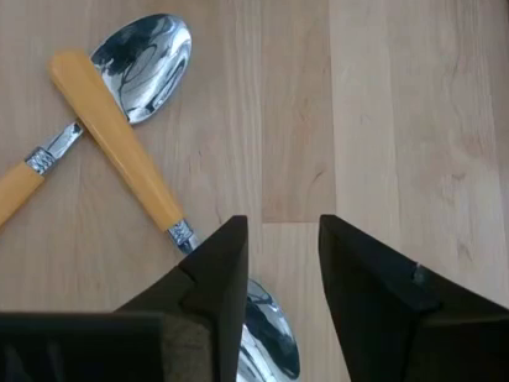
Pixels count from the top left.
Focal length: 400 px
### Should a person facing the camera turn right to look at the orange handle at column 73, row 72?
yes

### Viewed in portrait after an anticlockwise quarter-turn, does the orange handle lie toward the top or bottom?
bottom

